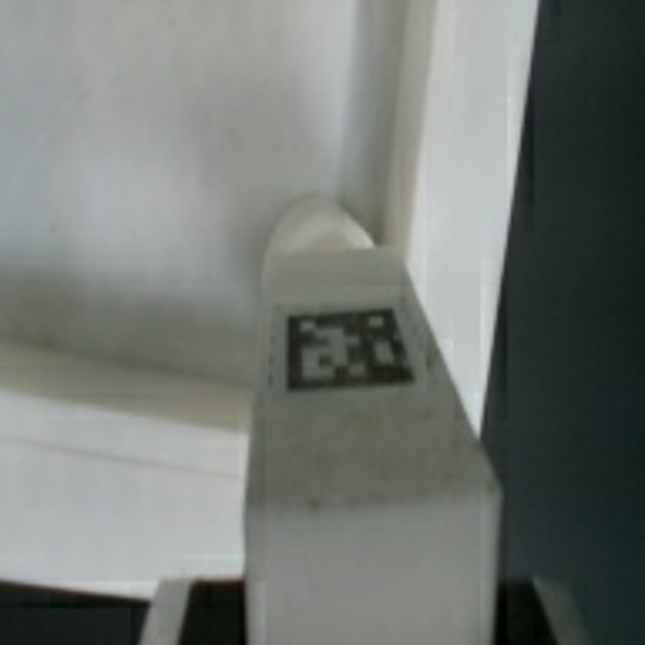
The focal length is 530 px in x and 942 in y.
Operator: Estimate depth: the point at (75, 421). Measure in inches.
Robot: It's 5.1 inches away.
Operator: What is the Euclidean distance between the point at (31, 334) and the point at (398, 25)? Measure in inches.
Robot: 4.5 inches
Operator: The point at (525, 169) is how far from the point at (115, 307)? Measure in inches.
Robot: Approximately 5.0 inches.
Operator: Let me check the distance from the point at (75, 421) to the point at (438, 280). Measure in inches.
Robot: Somewhere around 3.7 inches.
